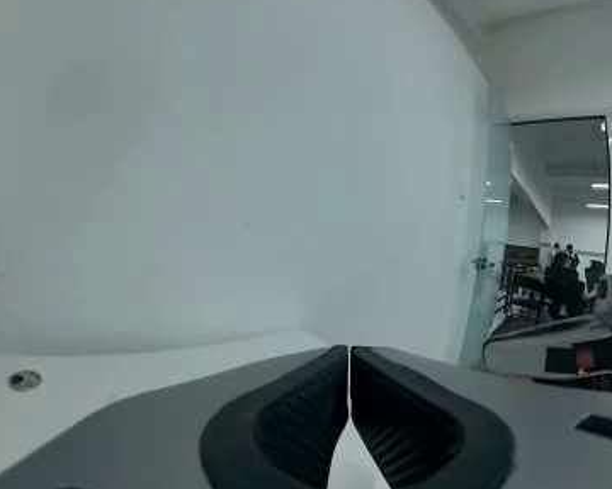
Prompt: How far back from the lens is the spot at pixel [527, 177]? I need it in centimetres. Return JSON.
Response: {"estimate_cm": 282.9}

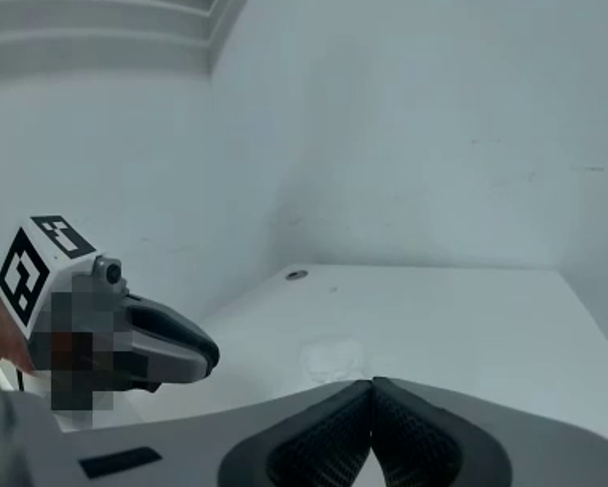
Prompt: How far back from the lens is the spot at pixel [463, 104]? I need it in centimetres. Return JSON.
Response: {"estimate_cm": 42.8}

